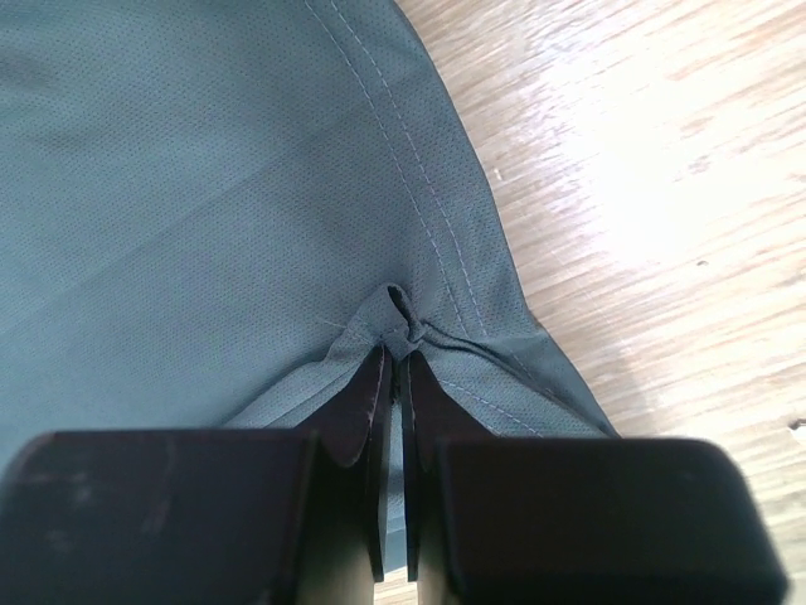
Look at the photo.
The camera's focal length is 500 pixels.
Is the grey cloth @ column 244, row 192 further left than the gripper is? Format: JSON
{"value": true}
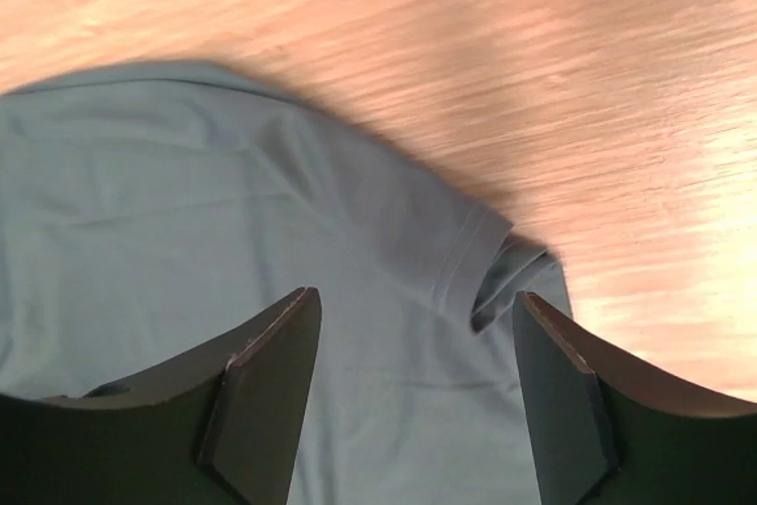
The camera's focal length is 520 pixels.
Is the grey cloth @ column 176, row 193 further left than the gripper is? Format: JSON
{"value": true}
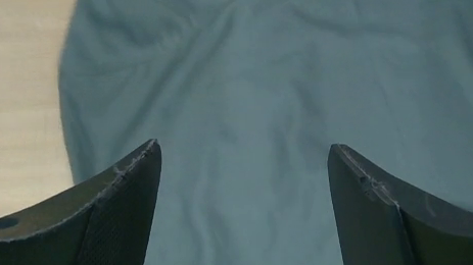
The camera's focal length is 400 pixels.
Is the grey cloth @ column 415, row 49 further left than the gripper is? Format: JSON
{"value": false}
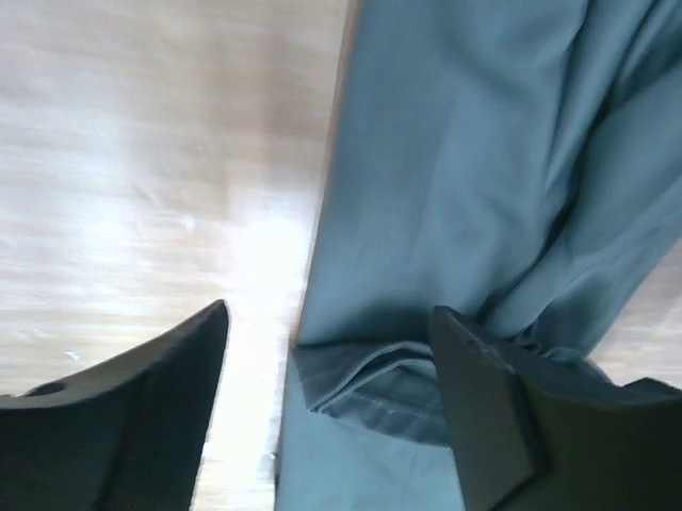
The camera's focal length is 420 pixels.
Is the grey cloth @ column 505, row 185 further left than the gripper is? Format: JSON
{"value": false}
